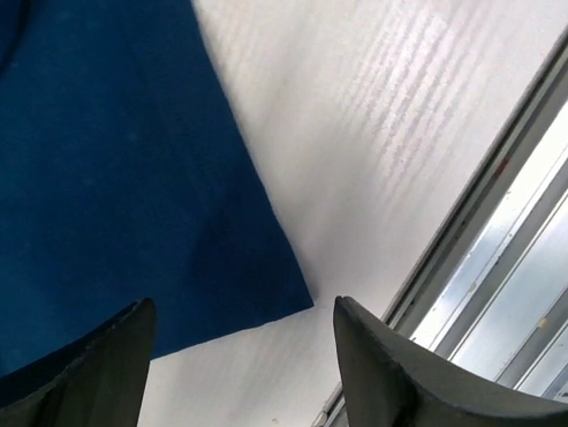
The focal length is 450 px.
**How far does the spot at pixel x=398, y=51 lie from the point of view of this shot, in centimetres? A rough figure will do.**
15 centimetres, roughly.

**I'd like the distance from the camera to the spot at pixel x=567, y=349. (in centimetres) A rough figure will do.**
It's about 17 centimetres away.

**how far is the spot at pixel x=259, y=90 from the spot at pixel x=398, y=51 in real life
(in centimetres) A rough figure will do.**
Looks like 5 centimetres.

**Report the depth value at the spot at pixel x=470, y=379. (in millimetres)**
Close to 82 millimetres.

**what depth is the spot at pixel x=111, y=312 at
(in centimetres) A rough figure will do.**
I'd say 18 centimetres.

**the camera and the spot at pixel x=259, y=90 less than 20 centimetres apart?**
yes

